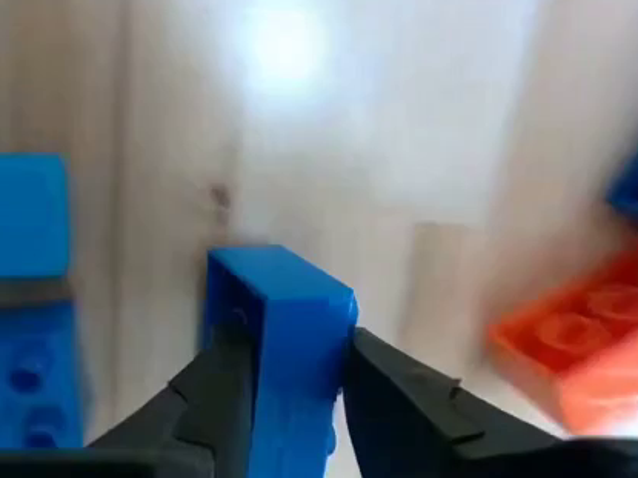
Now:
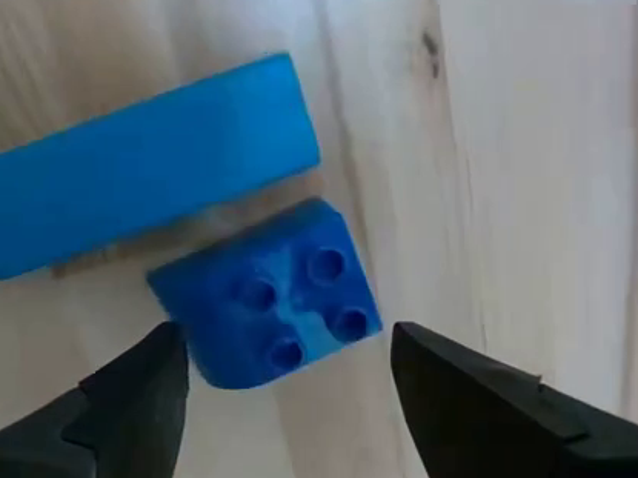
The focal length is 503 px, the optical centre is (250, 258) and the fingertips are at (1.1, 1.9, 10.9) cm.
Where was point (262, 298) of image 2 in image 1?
out of view
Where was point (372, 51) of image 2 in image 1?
[162, 183]
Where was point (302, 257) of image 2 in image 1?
[15, 359]
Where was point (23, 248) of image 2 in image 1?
out of view
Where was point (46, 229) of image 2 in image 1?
out of view
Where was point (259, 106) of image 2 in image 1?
[14, 202]
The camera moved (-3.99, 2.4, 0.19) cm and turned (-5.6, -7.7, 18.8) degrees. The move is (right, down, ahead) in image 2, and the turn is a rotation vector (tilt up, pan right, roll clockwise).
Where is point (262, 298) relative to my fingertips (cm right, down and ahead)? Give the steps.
Match in image 1: out of view, so can't triangulate
Depth ≈ 10.7 cm
Right of the camera = (x − centre x) × depth ÷ focal length = (262 − 250) × 10.7 ÷ 503 = 0.3 cm
Down from the camera = (y − centre y) × depth ÷ focal length = (298 − 258) × 10.7 ÷ 503 = 0.9 cm
Offset = (right, down, depth) − fingertips = (0.3, 0.9, 10.7) − (1.1, 1.9, 10.9) = (-0.8, -1.0, -0.2) cm
Would closing now pinch that exact spot? maybe
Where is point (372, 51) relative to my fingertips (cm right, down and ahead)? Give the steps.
Match in image 1: (162, 183)
Lens distortion: small
With the camera's turn undone = (162, 183) rotated by (5.6, 7.7, -18.8) degrees = (201, 156)
Disparity in x = 201 − 372 = -171 px
Pixels from centre = 201 − 250 = -49 px
Depth = (focal length × move right − pixels from centre × move ahead) ÷ disparity = (503 × (-3.99) − (-49) × 0.19) ÷ (-171) = (-2006.97 − (-9.31)) ÷ (-171) = -1997.66 ÷ (-171) = 11.7 cm
Right of the camera = (x − centre x) × depth ÷ focal length = (372 − 250) × 11.7 ÷ 503 = 2.8 cm
Down from the camera = (y − centre y) × depth ÷ focal length = (51 − 258) × 11.7 ÷ 503 = -4.8 cm
Offset = (right, down, depth) − fingertips = (2.8, -4.8, 11.7) − (1.1, 1.9, 10.9) = (1.7, -6.7, 0.8) cm
Would closing now pinch that exact spot? no
